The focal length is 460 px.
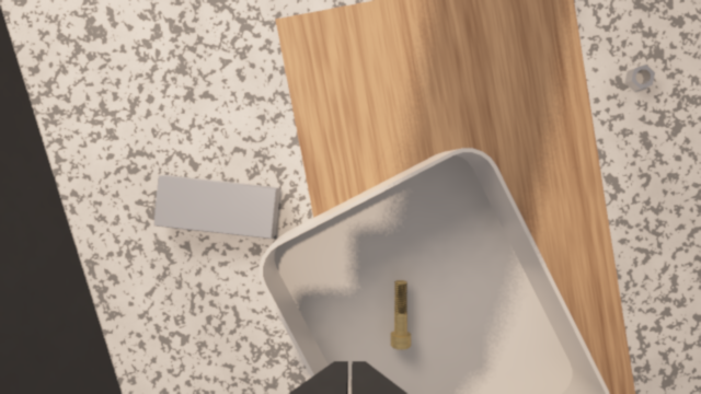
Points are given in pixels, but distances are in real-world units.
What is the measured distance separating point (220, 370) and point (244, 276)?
76 mm

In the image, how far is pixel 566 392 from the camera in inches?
13.89

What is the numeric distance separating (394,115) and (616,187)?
0.178 m

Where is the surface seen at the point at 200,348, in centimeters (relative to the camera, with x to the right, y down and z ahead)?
(-11.5, 11.7, 35.5)

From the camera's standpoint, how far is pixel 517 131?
347 mm

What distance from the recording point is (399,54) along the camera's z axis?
1.126 feet

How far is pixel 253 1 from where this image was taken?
341mm

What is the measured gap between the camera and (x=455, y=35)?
34.3 cm

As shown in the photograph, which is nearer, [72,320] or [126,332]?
[126,332]

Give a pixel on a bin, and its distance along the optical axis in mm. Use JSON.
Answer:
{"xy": [454, 280], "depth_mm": 350}

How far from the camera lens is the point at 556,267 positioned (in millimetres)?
353

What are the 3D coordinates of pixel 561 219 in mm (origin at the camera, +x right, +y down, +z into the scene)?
(161, 17, 351)

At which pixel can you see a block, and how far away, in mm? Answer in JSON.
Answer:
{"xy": [217, 206], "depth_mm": 328}

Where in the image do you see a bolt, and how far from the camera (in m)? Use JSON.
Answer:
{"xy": [400, 331], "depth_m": 0.339}

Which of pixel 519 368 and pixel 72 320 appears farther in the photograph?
pixel 72 320

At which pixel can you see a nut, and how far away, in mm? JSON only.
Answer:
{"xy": [646, 78], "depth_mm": 342}

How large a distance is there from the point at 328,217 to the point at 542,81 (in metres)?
0.194

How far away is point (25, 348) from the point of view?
62.1cm

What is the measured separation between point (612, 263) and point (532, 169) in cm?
9.6

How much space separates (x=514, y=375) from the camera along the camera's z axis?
13.96 inches

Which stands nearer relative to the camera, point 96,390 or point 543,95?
point 543,95
